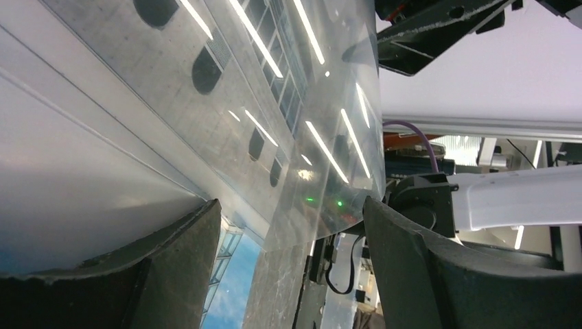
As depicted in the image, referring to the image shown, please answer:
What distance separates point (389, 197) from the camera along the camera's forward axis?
14.67 inches

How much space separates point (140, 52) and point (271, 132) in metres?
0.11

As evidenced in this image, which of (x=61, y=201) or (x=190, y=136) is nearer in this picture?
(x=61, y=201)

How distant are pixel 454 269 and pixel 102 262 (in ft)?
0.27

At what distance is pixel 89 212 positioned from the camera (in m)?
0.09

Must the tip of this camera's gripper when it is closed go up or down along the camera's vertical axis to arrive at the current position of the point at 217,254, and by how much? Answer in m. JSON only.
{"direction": "down", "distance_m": 0.030}

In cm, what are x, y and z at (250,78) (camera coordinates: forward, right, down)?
(17.4, -2.7, -5.1)

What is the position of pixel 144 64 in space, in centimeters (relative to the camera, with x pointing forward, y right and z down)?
(10.5, -5.4, -3.6)

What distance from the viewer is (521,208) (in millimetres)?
309

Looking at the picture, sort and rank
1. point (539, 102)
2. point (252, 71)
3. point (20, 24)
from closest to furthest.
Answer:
point (20, 24), point (252, 71), point (539, 102)

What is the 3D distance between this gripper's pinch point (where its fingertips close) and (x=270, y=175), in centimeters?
6.6

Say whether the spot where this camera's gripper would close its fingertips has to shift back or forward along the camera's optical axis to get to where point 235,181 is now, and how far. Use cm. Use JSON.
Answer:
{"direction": "forward", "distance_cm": 2.0}

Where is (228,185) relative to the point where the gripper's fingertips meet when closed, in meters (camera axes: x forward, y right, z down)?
(0.014, -0.035, -0.007)

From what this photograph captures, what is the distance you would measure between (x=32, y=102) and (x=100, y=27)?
0.03m

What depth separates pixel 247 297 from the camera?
19.9cm

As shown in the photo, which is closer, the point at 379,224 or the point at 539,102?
the point at 379,224

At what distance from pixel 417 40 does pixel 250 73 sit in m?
0.15

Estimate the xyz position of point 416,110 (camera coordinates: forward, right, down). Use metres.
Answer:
(0.680, 0.277, -0.128)

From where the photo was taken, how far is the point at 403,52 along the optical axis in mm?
248

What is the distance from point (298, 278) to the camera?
0.31m

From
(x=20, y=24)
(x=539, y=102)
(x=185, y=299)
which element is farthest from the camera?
(x=539, y=102)

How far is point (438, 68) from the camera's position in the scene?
54.8 centimetres

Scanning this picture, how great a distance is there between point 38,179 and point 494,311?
0.11 meters

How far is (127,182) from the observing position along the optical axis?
10.3cm

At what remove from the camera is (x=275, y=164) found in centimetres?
21.9

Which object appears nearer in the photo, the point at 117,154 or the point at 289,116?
the point at 117,154

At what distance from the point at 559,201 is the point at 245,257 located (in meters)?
0.32
